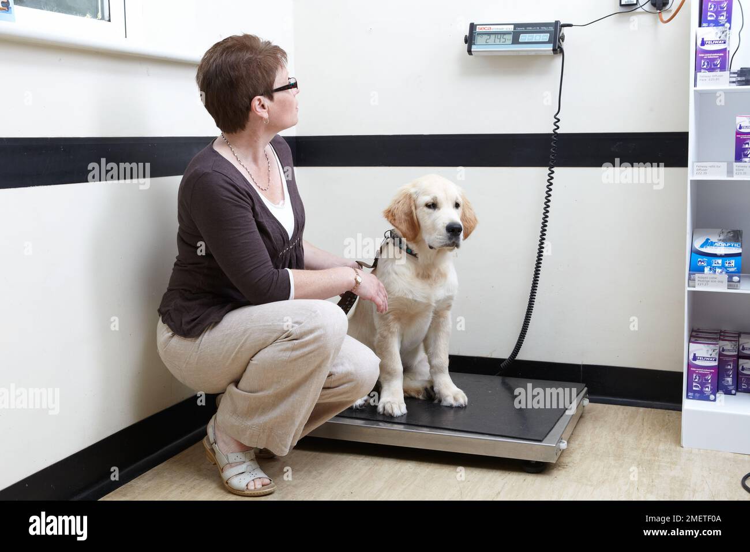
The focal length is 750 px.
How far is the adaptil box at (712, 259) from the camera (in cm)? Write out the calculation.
Edges: (715, 229), (715, 288)
Actual size ≈ 19.1 cm
Size in the image = 288 − 229 = 59 px
Distance = focal length × actual size ÷ size in the image = 750 × 19.1 ÷ 59 = 242.8 cm
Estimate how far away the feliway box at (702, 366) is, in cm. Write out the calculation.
Edges: (704, 331), (701, 400)
Actual size ≈ 22.9 cm
Size in the image = √((704 − 701)² + (400 − 331)²) = 69 px
Distance = focal length × actual size ÷ size in the image = 750 × 22.9 ÷ 69 = 248.9 cm
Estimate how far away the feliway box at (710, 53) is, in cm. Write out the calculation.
Edges: (712, 27), (712, 72)
Actual size ≈ 14.2 cm
Size in the image = 72 − 27 = 45 px
Distance = focal length × actual size ÷ size in the image = 750 × 14.2 ÷ 45 = 236.7 cm
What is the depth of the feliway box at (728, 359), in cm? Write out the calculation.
Edges: (729, 331), (726, 394)
Actual size ≈ 21.2 cm
Size in the image = √((729 − 726)² + (394 − 331)²) = 63 px
Distance = focal length × actual size ÷ size in the image = 750 × 21.2 ÷ 63 = 252.4 cm
